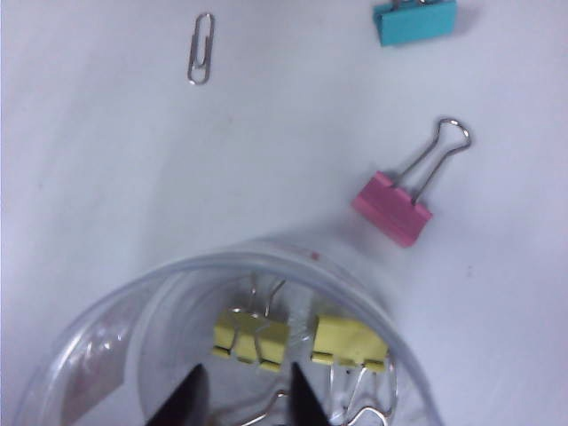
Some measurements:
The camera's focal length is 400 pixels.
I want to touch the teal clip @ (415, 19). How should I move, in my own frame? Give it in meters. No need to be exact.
0.05 to the right, then 0.07 up, then 0.09 forward
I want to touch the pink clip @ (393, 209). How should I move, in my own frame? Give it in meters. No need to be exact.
0.04 to the right, then 0.01 up, then 0.06 forward
